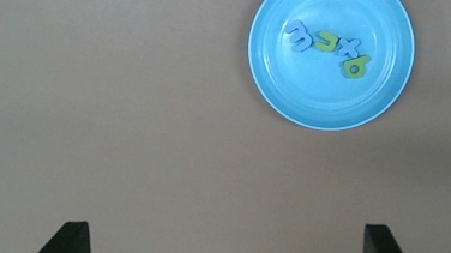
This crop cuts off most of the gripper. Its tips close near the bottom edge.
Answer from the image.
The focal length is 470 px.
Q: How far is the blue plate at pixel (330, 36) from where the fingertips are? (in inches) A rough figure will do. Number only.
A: 17
